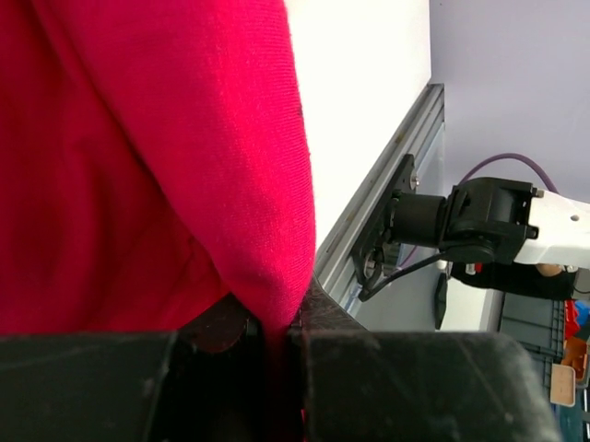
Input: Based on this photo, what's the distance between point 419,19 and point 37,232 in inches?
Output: 19.7 inches
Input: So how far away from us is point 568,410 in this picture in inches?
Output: 72.9 inches
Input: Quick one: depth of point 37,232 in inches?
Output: 5.3 inches
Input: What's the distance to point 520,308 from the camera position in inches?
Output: 87.5 inches
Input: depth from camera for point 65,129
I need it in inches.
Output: 5.1 inches
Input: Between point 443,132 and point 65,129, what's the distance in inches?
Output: 25.4 inches
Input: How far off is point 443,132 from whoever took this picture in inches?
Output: 25.7 inches
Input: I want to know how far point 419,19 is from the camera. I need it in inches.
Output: 18.4 inches
